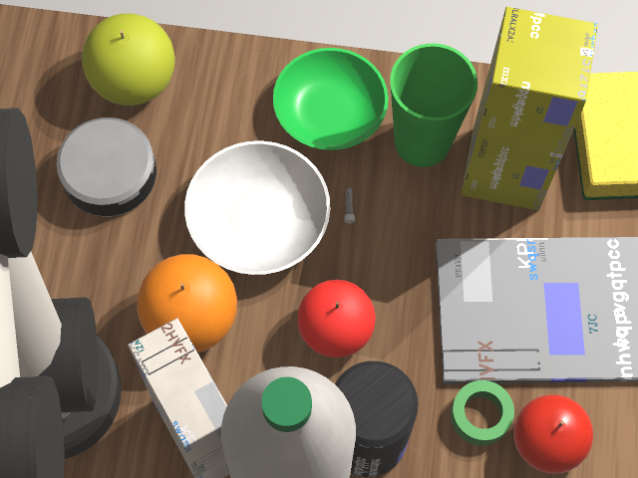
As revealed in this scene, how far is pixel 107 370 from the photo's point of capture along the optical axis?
1.050 meters

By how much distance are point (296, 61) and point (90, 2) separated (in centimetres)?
103.4

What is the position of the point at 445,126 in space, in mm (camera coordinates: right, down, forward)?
(105, -94, 1067)

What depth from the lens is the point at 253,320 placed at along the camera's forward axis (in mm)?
1104

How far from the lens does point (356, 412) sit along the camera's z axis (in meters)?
0.949

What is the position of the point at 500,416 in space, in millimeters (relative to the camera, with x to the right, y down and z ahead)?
(152, 149, 1066)

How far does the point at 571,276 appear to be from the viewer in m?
1.110

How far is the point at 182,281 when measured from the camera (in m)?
1.035

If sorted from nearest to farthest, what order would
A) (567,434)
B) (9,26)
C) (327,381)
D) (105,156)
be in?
(327,381), (567,434), (105,156), (9,26)

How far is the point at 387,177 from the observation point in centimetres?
115.5

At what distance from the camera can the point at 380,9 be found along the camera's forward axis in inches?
83.17

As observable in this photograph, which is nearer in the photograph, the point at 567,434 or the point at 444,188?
the point at 567,434

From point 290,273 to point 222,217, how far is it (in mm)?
79

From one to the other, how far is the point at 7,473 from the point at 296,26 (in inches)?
58.56

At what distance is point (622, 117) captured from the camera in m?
1.139

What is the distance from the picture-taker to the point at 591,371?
3.538 ft

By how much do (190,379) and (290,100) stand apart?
1.149 feet

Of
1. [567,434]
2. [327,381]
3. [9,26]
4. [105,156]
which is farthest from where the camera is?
[9,26]

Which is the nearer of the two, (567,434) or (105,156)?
(567,434)

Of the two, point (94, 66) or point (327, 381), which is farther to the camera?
point (94, 66)

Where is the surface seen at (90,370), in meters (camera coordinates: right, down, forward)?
(-0.175, 0.101, 0.976)

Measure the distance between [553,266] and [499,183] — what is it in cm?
8.6

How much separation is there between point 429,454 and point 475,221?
21.6 centimetres
